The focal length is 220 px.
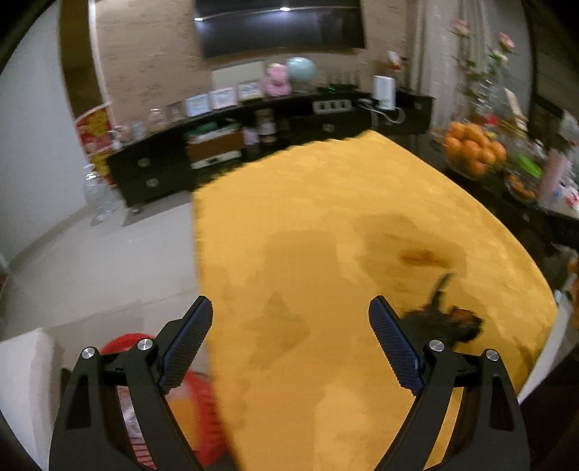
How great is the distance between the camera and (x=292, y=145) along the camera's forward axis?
1223mm

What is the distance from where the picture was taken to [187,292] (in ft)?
2.463

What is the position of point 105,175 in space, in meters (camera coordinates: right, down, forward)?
(-1.441, -0.509, 1.249)

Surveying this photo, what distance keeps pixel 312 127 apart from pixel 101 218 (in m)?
1.651

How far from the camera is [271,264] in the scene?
0.296m

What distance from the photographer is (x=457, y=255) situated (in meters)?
0.267

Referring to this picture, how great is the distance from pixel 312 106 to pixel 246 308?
4.140 feet

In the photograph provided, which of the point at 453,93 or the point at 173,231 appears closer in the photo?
the point at 173,231

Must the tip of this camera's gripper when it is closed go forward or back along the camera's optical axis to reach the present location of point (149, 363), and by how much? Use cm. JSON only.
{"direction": "back", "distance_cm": 6.9}

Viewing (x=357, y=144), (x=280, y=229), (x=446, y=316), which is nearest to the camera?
(x=446, y=316)

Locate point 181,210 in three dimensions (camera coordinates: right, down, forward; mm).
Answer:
(-611, -171, 1149)

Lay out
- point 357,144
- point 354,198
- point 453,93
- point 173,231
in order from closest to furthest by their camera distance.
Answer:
point 354,198, point 357,144, point 173,231, point 453,93

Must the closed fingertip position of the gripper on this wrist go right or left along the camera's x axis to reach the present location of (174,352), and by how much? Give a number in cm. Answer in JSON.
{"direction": "left", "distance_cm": 4.3}

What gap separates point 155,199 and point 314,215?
1.351 meters

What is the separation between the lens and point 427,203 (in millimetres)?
357

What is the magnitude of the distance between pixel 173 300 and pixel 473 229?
2.947 feet

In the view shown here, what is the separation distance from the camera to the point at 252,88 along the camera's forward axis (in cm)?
105.3

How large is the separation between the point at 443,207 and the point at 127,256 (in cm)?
127.0

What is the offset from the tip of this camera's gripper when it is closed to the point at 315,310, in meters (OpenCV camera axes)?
(0.029, 0.043, 0.111)

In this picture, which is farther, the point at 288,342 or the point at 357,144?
the point at 357,144

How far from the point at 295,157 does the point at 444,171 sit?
399mm

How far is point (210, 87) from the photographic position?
1227mm

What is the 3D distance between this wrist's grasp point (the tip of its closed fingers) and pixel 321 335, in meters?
0.114

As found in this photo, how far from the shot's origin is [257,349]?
21.3cm

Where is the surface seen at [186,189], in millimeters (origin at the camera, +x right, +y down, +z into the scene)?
(-666, -331, 1308)

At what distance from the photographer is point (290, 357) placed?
0.204m
